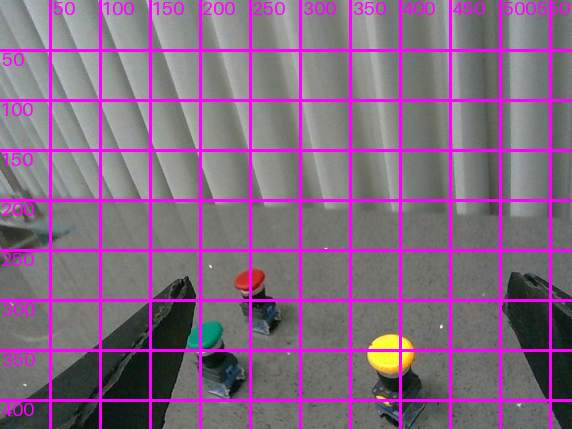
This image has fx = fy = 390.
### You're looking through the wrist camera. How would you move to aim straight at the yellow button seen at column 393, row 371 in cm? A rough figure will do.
Right 6 cm, down 20 cm.

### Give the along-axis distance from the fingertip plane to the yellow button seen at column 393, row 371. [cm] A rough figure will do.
12 cm.

